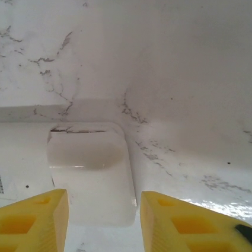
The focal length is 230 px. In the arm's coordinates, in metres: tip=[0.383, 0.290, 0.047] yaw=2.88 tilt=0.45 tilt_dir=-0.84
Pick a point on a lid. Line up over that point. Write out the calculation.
Lid: at (88, 169)
Spot straight below the gripper: (122, 176)
Error right in the picture ≈ -0.016 m
Error up in the picture ≈ 0.003 m
Picture right, in the arm's axes = (cos(yaw), sin(yaw)) = (cos(2.88), sin(2.88)) = (-0.966, 0.259)
Picture up, in the arm's axes = (-sin(yaw), cos(yaw)) = (-0.259, -0.966)
Move = error right × picture right + error up × picture up = -0.016 × (-0.966, 0.259) + 0.003 × (-0.259, -0.966) = (0.015, -0.007) m
New position = tip + move = (0.383, 0.290) + (0.015, -0.007) = (0.398, 0.283) m
Distance to move = √(0.015² + (-0.007)²) = 0.017 m
Lined up before moving (within 0.02 m)? 0.017 < 0.02, so yes
